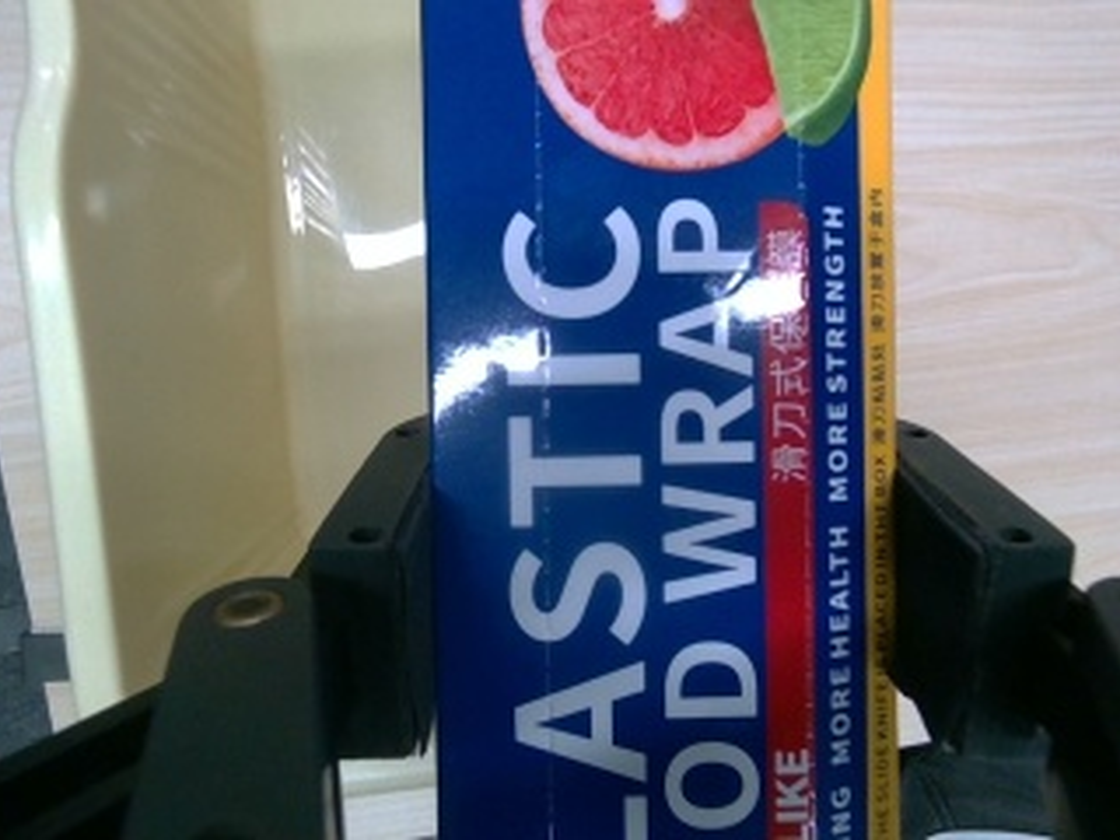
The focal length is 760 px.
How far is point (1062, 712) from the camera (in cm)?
6.8
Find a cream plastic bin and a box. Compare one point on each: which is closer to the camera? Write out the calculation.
Cream plastic bin: at (218, 145), depth ≈ 25.3 cm
Box: at (663, 232), depth ≈ 8.1 cm
Compare the depths: 8.1 < 25.3
Closer: box
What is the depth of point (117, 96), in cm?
18.8
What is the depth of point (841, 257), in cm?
8.2
